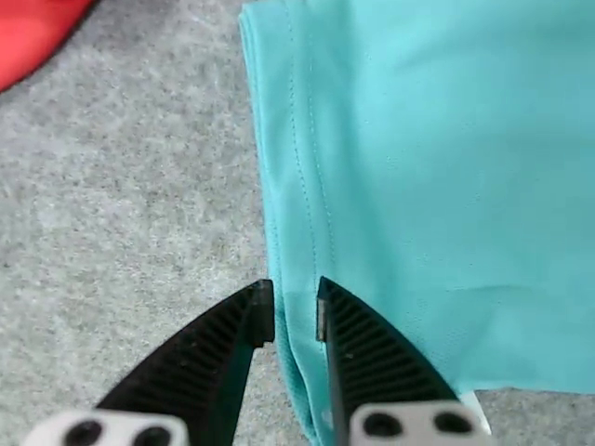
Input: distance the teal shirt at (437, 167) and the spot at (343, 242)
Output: 4.3 cm
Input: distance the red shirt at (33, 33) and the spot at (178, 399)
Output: 12.9 cm
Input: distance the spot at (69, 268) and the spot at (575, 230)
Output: 19.4 cm
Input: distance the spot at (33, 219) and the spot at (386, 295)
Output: 13.9 cm
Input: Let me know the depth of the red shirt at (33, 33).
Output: 14.0 cm
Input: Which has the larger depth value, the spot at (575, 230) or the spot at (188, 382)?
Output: The spot at (575, 230)
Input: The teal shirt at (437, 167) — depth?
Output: 15.3 cm
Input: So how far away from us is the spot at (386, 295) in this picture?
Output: 15.6 cm
